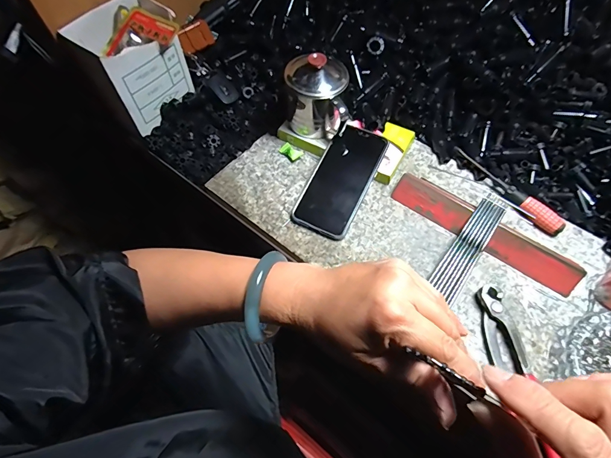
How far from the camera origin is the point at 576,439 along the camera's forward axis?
0.445ft

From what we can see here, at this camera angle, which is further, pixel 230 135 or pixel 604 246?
pixel 230 135

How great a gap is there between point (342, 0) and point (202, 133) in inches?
12.85

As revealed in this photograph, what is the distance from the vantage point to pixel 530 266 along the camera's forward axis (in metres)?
0.424

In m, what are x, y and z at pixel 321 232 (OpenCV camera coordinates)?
(0.021, 0.004, 0.456)

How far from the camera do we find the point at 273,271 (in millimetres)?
264

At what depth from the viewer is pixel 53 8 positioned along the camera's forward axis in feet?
1.430

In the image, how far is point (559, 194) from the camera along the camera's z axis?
1.629ft

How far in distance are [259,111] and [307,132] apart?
9.9 cm

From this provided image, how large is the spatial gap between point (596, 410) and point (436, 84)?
1.672 feet

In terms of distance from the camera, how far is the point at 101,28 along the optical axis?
480mm

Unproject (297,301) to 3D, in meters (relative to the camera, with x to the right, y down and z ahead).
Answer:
(-0.006, 0.049, 0.244)

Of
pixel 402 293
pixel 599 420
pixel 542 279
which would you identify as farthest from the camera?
pixel 542 279

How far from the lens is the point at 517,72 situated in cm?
47.9

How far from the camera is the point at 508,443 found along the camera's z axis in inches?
6.36

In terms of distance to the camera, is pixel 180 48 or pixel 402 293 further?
pixel 180 48

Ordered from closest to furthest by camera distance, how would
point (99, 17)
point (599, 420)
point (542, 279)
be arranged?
point (599, 420) → point (542, 279) → point (99, 17)

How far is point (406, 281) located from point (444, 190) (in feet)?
1.073

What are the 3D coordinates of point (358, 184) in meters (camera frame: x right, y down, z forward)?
(0.069, -0.058, 0.468)

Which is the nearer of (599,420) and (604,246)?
(599,420)

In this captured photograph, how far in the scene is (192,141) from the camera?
544 mm

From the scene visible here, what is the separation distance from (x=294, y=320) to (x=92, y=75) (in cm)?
92.6

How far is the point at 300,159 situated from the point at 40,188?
83.9 centimetres
